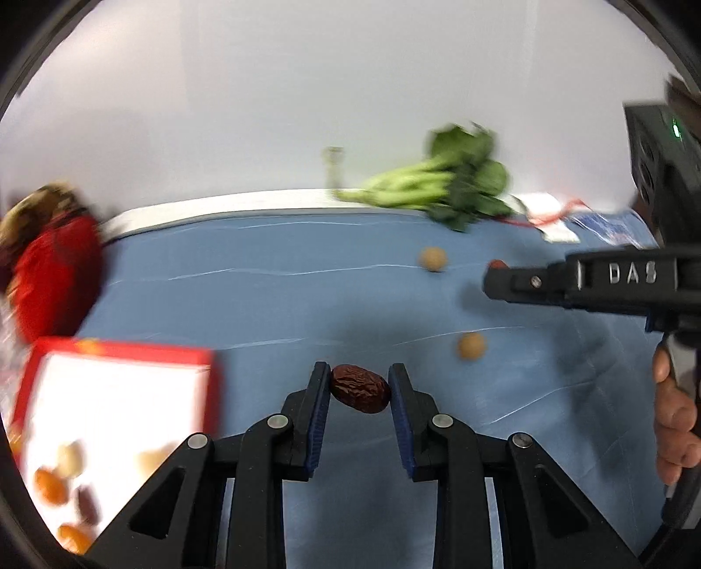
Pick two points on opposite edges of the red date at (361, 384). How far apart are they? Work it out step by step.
Physical size ≈ 1.9 cm
Edges: (352, 407), (367, 370)
Size in the image = √((367 − 352)² + (407 − 370)²) = 40 px
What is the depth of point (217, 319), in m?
0.200
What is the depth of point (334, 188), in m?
0.327
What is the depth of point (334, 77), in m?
0.217
